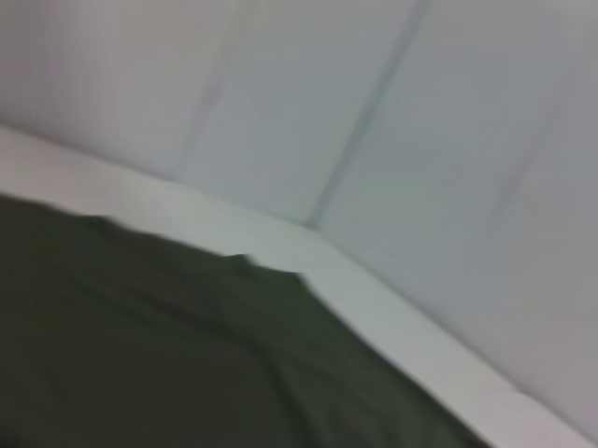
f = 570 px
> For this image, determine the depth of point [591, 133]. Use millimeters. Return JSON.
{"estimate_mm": 734}
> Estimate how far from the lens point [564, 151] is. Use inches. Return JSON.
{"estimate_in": 29.6}
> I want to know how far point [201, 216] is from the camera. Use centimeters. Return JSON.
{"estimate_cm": 74.9}
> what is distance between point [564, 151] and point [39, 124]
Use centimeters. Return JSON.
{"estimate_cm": 66.6}
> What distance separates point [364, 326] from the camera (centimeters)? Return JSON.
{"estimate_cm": 65.1}
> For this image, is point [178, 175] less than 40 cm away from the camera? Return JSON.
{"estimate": false}
